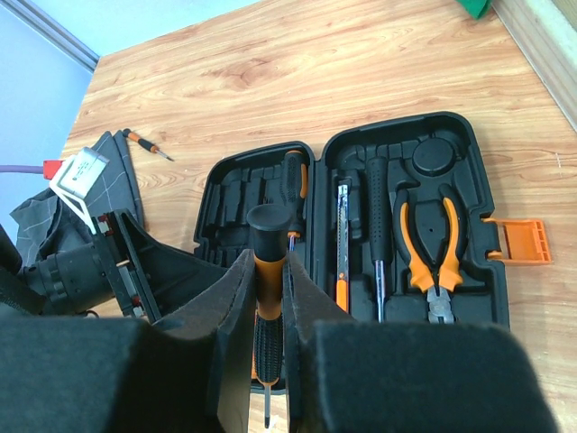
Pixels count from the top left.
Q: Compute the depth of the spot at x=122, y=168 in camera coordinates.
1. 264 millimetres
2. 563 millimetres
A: 2
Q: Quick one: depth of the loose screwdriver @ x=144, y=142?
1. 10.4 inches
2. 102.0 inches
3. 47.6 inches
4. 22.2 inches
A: 4
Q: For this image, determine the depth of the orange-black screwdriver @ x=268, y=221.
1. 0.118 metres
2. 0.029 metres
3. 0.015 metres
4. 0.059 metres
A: 1
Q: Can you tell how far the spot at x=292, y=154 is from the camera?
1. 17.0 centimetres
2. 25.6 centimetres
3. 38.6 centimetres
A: 3
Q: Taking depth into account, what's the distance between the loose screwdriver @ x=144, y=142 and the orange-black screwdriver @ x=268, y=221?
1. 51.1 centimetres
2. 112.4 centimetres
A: 1
